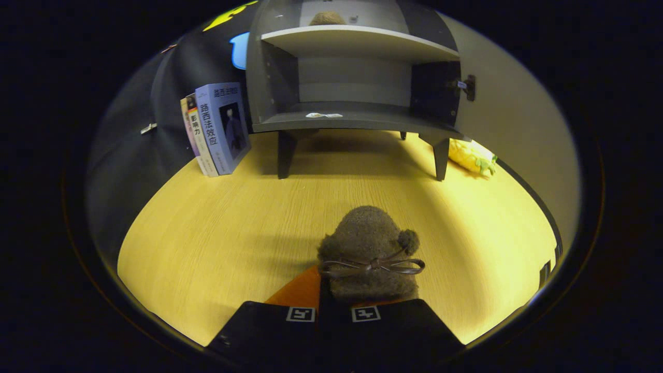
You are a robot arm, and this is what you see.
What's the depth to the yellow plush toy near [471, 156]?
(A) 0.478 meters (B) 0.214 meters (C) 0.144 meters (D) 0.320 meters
D
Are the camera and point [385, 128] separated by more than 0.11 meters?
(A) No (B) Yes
B
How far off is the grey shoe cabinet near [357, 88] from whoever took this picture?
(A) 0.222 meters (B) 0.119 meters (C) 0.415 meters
C
